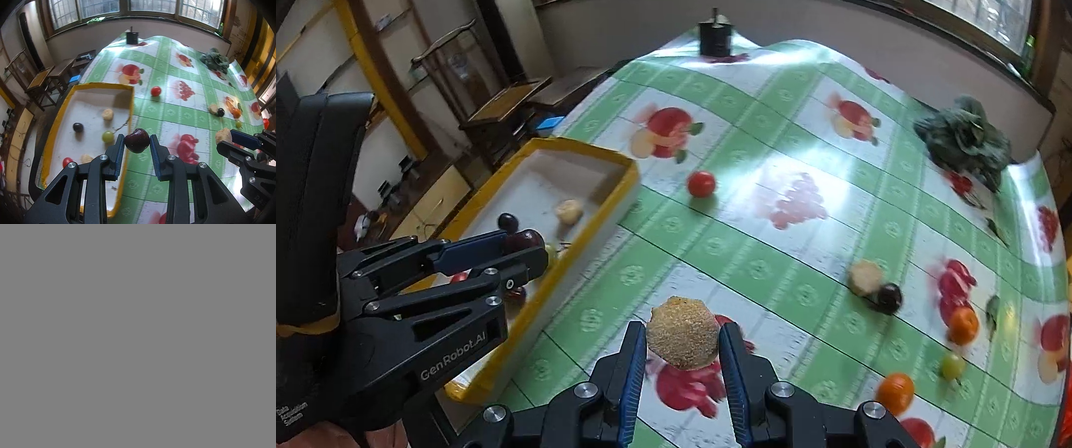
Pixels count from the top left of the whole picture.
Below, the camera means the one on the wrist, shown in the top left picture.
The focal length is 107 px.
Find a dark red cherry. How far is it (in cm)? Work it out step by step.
Pixel: (137, 142)
Edges: (127, 148), (148, 134)
Apparent size = √((148 − 127)² + (148 − 134)²) = 25 px
Real size ≈ 2.8 cm
Depth = focal length × real size ÷ apparent size = 107 × 2.8 ÷ 25 = 12.0 cm
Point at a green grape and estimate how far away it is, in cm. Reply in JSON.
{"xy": [107, 136], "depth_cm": 21.5}
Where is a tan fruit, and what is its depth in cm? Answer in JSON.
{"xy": [107, 113], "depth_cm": 24.5}
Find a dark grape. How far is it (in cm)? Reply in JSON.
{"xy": [78, 127], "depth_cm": 22.3}
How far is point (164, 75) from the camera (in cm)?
35.5
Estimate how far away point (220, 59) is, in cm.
36.4
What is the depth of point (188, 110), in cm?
27.9
